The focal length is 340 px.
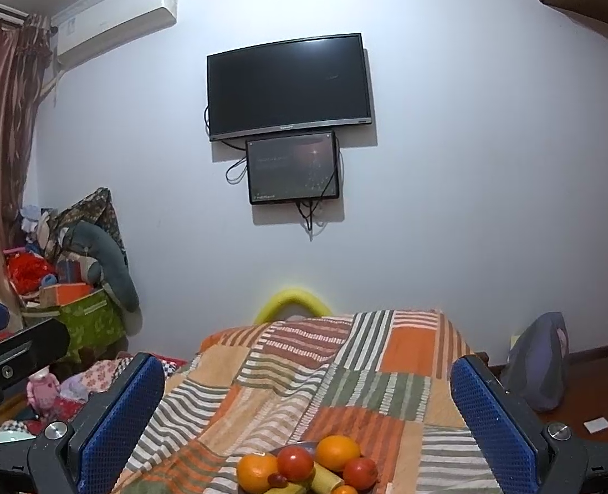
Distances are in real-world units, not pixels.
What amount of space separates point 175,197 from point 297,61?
866 mm

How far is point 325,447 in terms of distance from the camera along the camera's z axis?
1.383 ft

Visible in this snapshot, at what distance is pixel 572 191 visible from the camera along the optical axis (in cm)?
131.0

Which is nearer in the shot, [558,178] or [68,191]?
[558,178]

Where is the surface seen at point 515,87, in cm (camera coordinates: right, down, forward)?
(101.1, -77.8, 128.9)

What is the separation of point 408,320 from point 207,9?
1748 millimetres

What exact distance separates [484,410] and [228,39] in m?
1.796

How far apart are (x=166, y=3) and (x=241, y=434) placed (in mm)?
1916

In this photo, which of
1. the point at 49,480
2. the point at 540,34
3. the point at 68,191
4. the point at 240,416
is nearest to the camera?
the point at 49,480

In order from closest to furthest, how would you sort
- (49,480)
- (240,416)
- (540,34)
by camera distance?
(49,480) < (240,416) < (540,34)

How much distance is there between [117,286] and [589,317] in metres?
2.561

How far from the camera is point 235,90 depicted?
4.627 feet

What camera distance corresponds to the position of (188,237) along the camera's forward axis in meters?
1.620

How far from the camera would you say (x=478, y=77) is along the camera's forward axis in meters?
1.314

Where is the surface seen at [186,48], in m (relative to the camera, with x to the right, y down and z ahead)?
(-0.604, -1.033, 1.486)

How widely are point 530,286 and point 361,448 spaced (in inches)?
55.15

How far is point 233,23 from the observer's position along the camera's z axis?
143.6cm

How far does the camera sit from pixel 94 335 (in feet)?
4.688

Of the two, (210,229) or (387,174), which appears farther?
(210,229)

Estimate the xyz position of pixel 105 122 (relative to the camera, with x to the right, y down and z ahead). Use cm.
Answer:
(-111.0, -70.9, 160.4)

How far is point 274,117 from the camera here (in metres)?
1.405

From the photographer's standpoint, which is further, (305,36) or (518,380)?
(305,36)

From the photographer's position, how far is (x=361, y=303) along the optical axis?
60.91 inches
